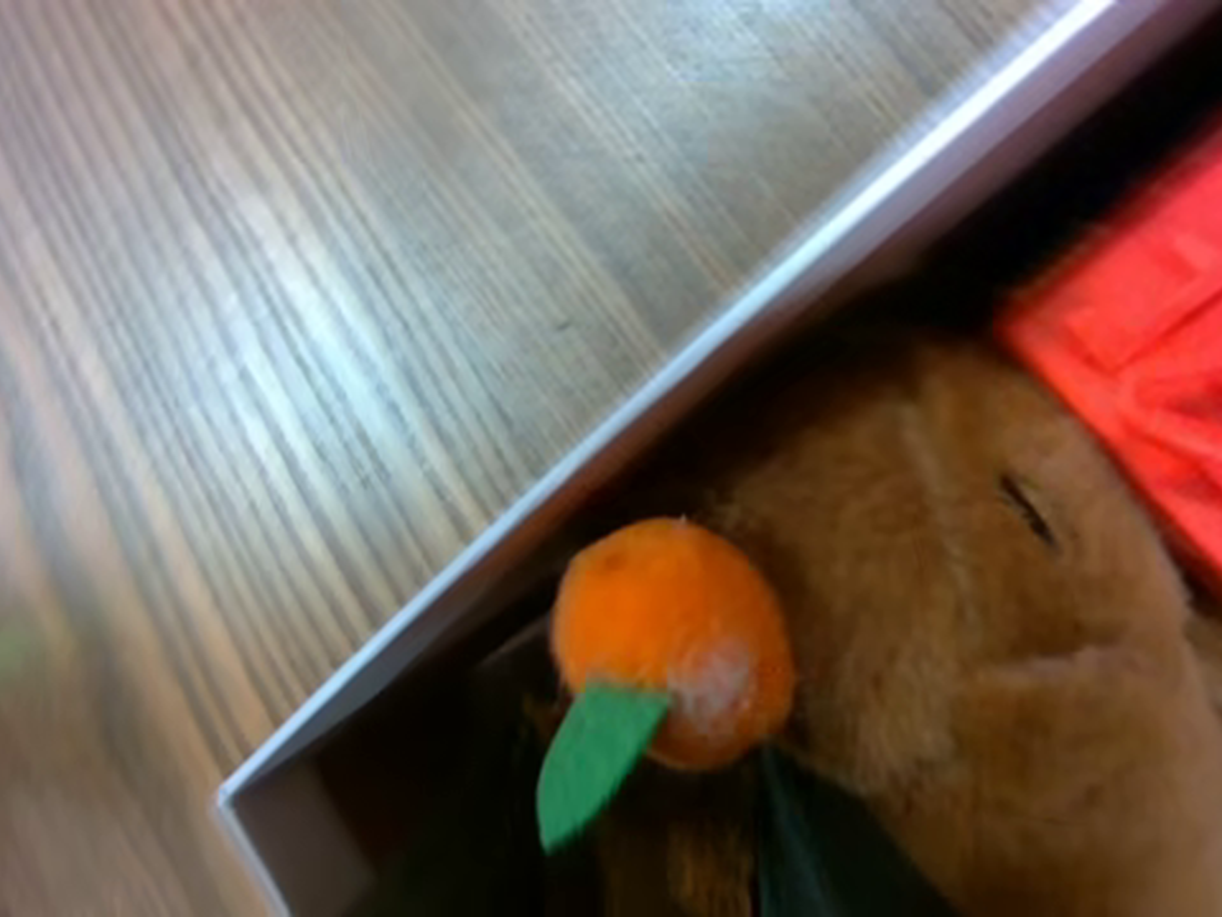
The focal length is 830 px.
The span of the green leaf near [602, 739] along its longest direction is 15 mm.
